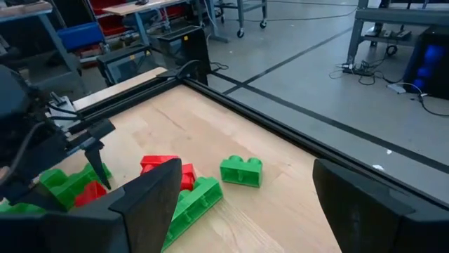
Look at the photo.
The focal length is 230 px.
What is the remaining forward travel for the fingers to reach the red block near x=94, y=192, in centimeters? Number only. 19.3
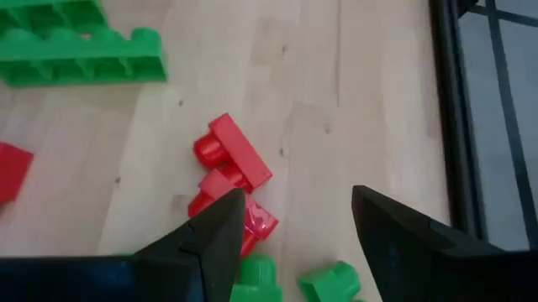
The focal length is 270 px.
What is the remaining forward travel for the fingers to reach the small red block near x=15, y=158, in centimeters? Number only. 8.0
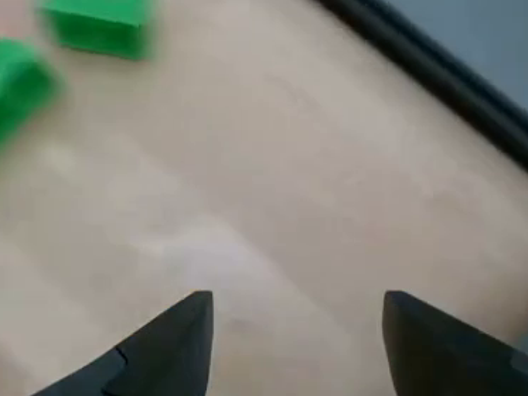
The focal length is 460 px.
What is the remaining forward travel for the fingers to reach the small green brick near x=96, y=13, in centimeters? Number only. 20.1
